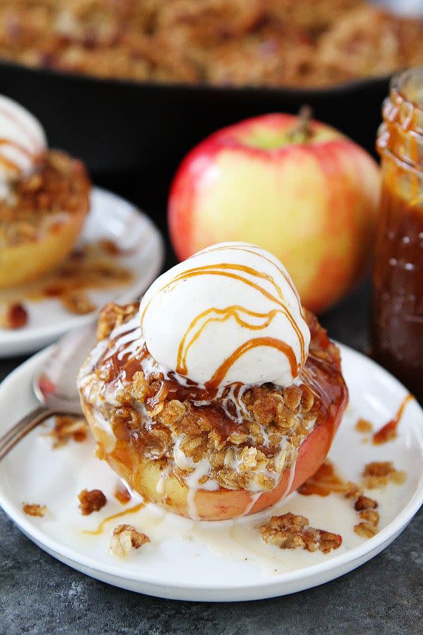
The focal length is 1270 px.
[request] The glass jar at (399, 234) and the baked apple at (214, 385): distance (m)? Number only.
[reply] 0.116
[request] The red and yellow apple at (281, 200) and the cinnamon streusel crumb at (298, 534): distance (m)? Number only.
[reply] 0.158
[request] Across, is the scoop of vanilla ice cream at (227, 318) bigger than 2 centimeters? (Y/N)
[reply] Y
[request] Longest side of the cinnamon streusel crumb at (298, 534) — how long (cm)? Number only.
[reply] 2.4
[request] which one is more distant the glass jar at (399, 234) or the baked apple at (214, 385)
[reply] glass jar
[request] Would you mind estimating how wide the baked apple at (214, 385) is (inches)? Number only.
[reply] 3.0
